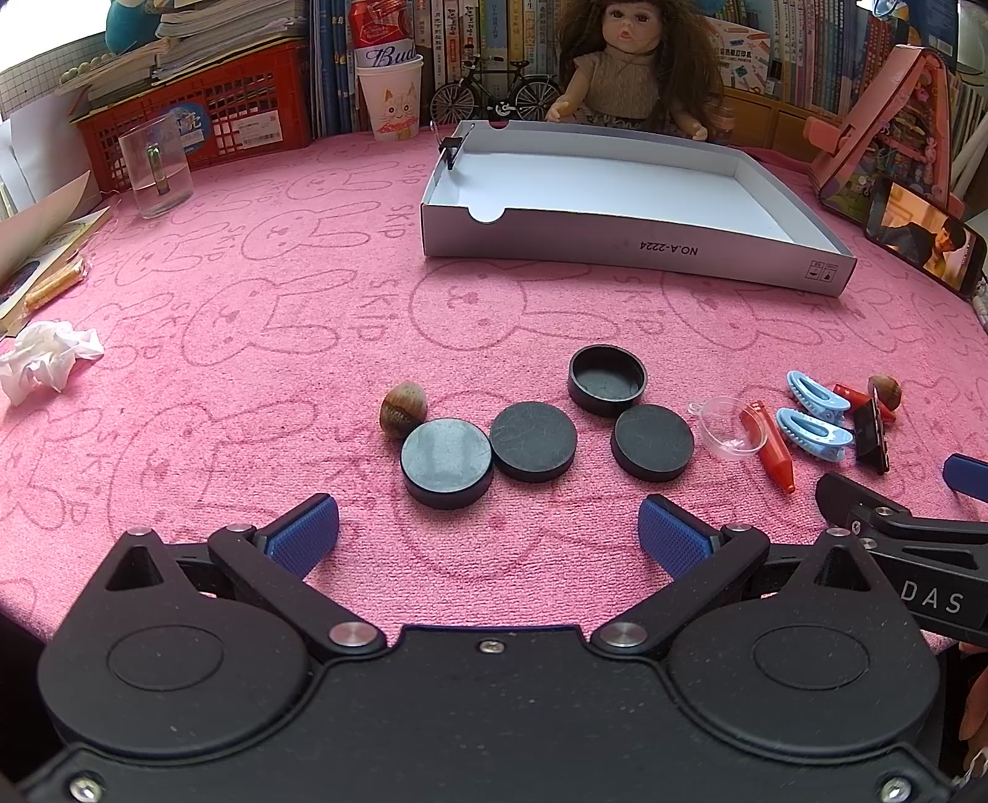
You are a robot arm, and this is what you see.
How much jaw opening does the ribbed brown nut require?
Around 0.9 in
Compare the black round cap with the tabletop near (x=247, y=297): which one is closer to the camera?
The black round cap
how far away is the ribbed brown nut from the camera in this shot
Around 6.9 in
